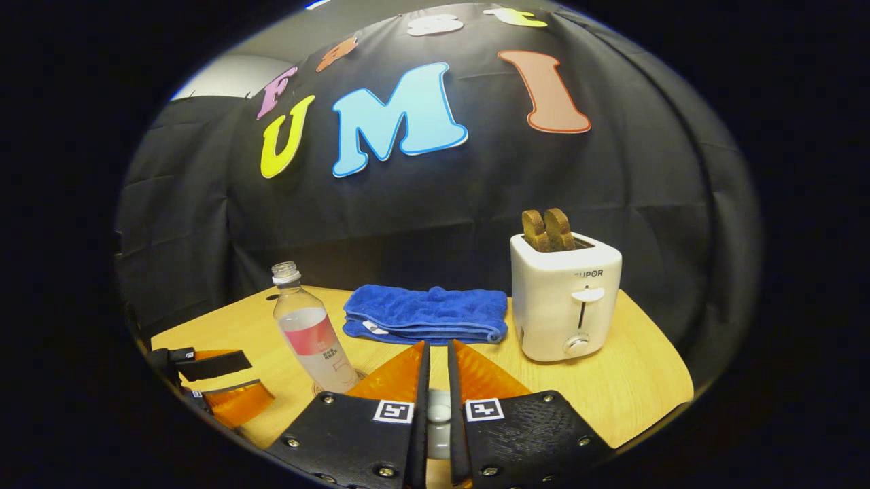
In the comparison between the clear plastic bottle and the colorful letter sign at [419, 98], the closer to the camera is the clear plastic bottle.
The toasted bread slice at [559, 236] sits 26.8 cm from the camera.
